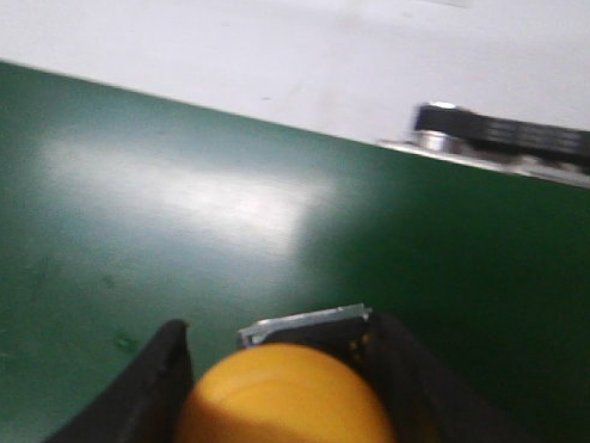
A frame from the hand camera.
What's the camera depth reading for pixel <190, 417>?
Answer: Its depth is about 9.4 centimeters.
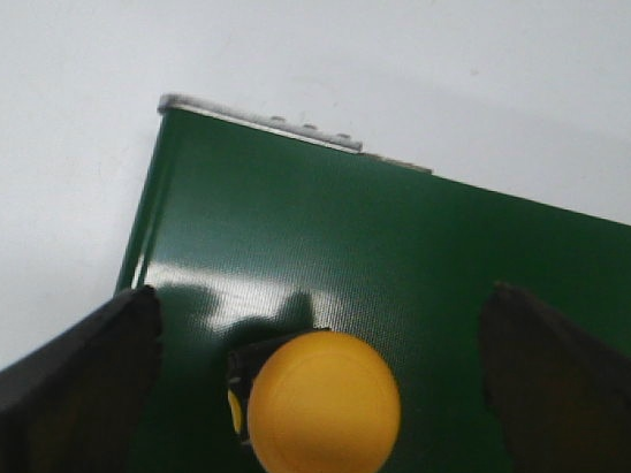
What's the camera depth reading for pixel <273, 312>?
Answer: Its depth is about 21.3 centimeters.
